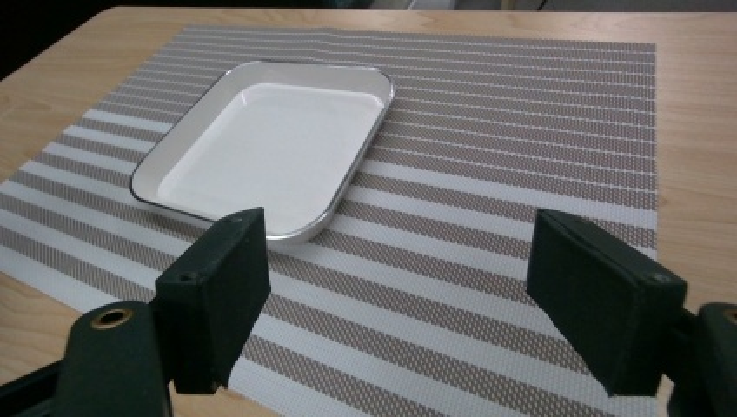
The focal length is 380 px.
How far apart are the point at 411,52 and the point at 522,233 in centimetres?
19.0

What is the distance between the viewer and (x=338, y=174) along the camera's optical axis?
9.56 inches

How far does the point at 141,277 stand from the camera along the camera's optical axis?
0.732ft

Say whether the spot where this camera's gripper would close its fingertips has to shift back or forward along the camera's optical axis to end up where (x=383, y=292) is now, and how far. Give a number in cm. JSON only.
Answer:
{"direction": "forward", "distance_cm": 7.7}

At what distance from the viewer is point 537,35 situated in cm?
29.6

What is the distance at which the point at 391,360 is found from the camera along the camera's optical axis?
169 mm

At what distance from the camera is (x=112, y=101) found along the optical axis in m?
0.355

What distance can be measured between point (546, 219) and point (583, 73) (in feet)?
0.731

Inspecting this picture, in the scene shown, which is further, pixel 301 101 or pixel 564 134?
pixel 301 101

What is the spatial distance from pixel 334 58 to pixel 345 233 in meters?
0.186

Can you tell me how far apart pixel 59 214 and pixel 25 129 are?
15.0 cm

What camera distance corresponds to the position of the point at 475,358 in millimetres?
163

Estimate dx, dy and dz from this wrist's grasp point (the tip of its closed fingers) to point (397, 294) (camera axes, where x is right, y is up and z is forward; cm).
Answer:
(0.6, -3.6, 7.5)

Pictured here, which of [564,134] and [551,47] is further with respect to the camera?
[551,47]

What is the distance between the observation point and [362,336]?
0.178 meters

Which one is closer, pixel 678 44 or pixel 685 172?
pixel 685 172

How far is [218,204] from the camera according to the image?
0.810 feet

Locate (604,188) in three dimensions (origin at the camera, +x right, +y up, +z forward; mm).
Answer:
(127, 10, 201)

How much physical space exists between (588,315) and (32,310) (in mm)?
288

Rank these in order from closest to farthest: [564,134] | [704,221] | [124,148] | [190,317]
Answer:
[190,317] < [704,221] < [564,134] < [124,148]

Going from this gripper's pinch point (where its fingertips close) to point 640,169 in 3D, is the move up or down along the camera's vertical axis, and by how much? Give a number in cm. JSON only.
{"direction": "up", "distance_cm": 2.8}

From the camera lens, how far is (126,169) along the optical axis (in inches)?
11.34

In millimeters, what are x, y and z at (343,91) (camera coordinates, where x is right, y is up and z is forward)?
(-19, 90, 291)

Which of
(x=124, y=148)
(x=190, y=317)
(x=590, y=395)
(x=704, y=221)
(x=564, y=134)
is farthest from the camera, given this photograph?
(x=124, y=148)

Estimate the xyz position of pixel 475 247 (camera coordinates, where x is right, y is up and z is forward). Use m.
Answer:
(0.055, -0.020, 0.195)

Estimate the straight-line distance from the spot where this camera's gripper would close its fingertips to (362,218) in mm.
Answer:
107

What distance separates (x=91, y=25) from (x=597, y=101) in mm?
584
